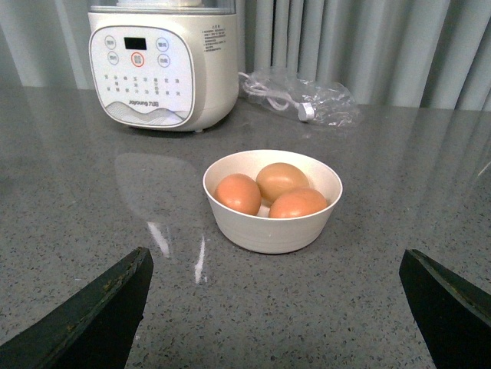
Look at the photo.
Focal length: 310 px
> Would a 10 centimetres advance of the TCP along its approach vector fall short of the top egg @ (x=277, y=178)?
Yes.
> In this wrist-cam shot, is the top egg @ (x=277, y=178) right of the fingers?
Yes.
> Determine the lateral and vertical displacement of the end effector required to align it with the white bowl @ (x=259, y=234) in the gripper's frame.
0.2 centimetres to the right; 7.4 centimetres down.
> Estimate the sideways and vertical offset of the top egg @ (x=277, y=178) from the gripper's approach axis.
2.0 centimetres to the right; 6.3 centimetres down.
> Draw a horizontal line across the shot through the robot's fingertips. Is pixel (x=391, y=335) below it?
Yes.
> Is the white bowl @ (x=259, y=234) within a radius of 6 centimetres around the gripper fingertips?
No.
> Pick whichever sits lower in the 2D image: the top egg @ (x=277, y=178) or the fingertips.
The fingertips.
